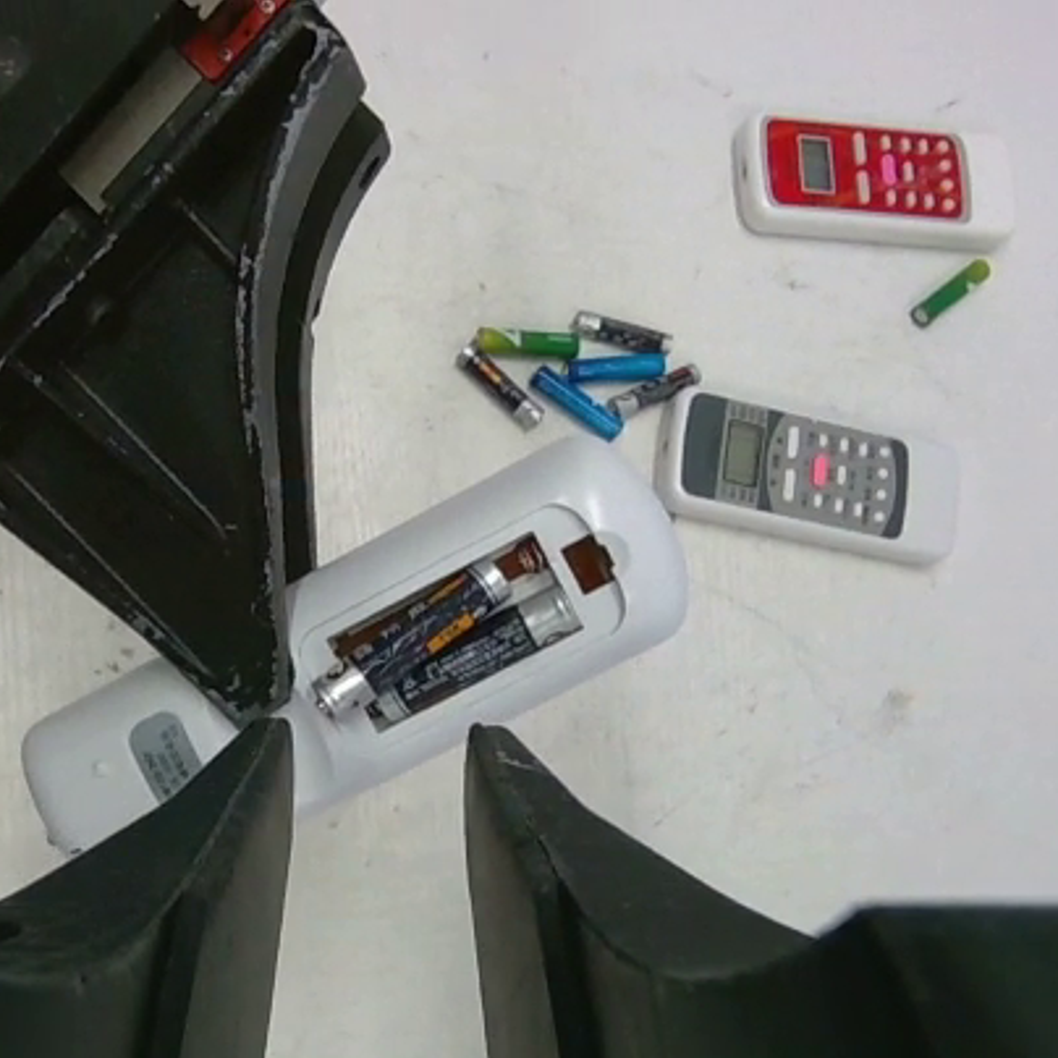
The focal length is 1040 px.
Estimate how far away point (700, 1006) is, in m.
0.04
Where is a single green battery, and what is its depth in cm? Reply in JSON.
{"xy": [951, 289], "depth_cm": 46.7}
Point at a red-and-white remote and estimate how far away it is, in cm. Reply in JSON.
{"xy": [873, 174], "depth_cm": 46.0}
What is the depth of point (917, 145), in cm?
46.6
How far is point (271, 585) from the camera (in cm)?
19.4
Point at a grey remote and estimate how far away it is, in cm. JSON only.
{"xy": [807, 472], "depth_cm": 43.1}
